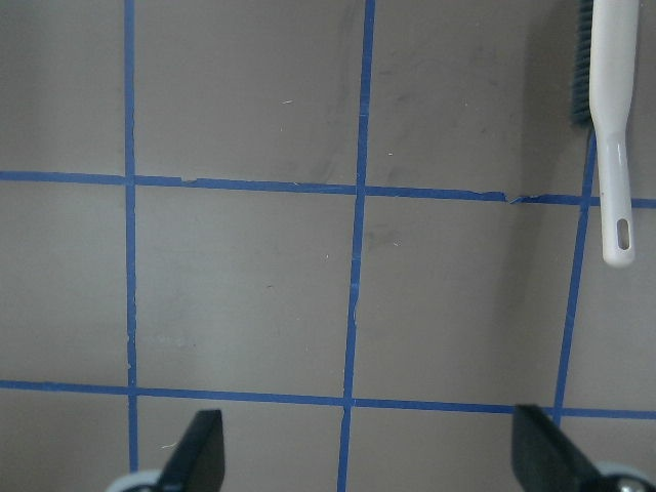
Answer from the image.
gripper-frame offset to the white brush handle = right 23.7 cm, then up 23.5 cm, then forward 28.7 cm
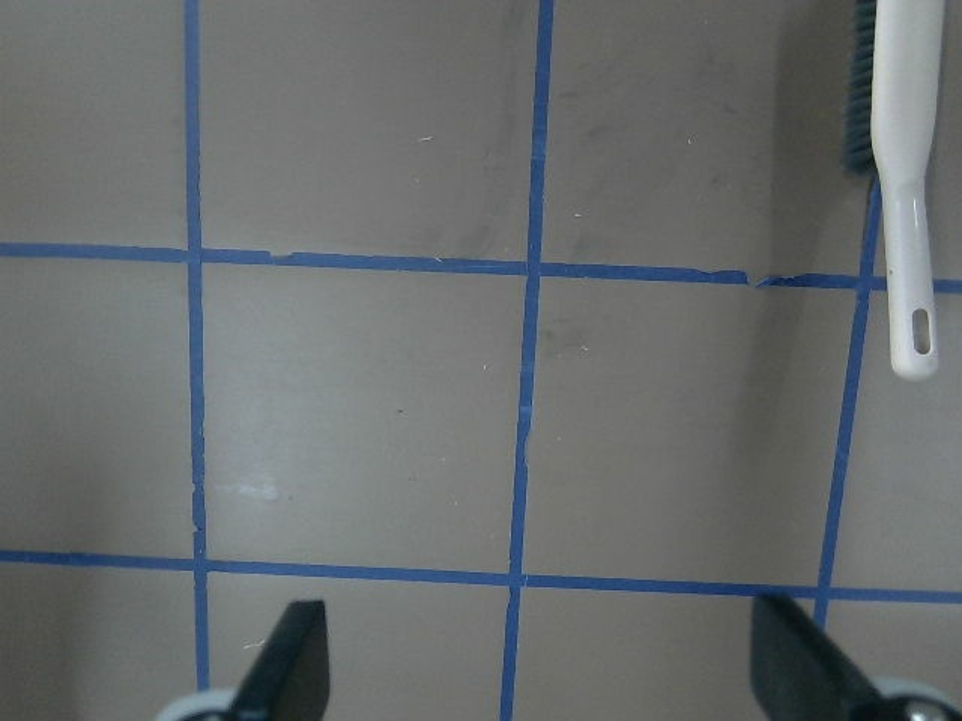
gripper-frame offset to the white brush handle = right 24.0 cm, then up 23.4 cm, then forward 28.5 cm
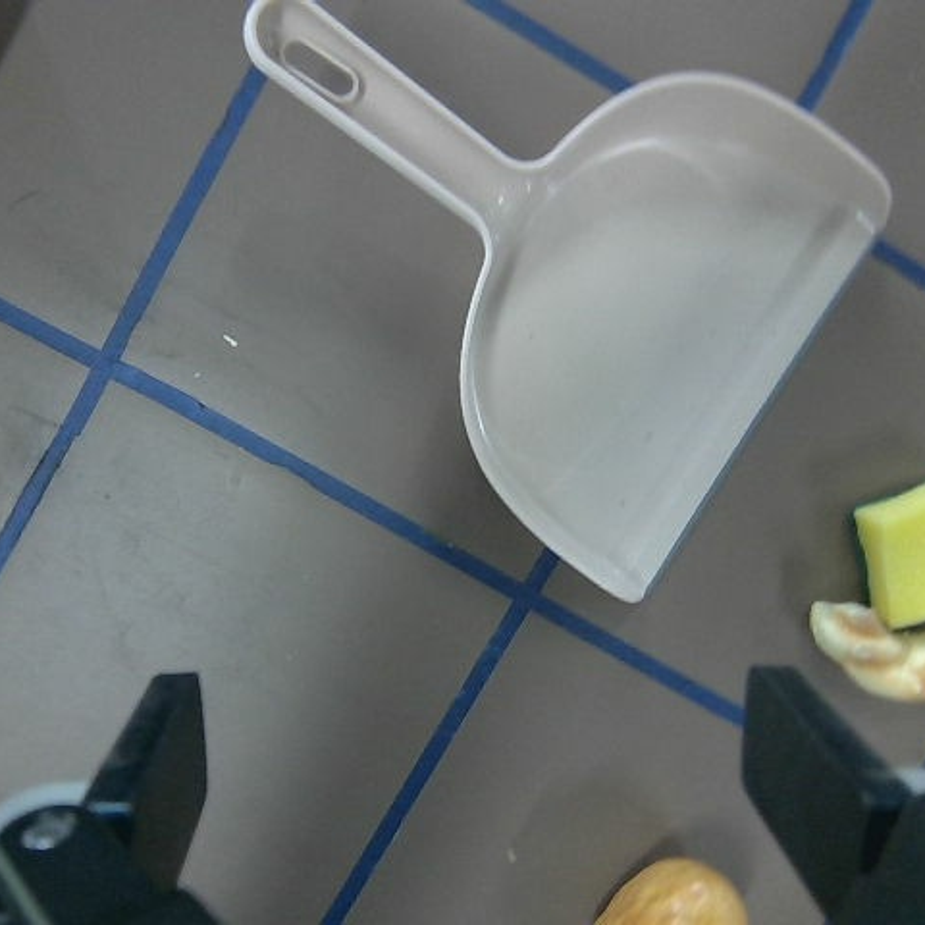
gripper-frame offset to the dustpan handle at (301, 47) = left 6.3 cm, then up 16.5 cm, then forward 26.4 cm
